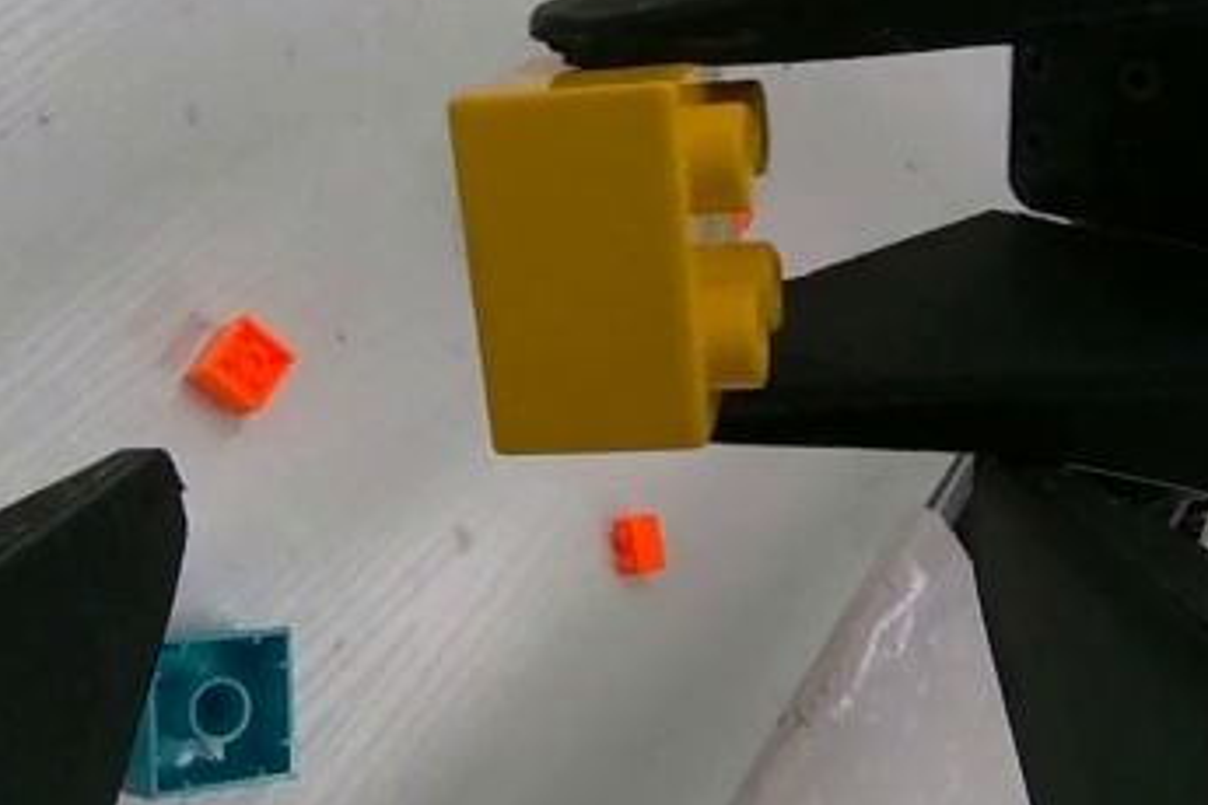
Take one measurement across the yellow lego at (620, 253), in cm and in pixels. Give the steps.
Real size ≈ 3.4 cm
Opposite edges: (603, 72), (639, 448)
Size in the image = √((639 - 603)² + (448 - 72)²) = 378 px
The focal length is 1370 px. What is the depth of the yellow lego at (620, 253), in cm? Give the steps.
Distance = focal length · real size / size in the image = 1370 · 3.4 / 378 = 12.3 cm
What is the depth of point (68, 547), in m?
0.12
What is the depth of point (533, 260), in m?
0.12
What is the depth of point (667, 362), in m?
0.12
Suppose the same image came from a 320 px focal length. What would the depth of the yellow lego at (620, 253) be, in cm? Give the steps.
Distance = focal length · real size / size in the image = 320 · 3.4 / 378 = 2.9 cm
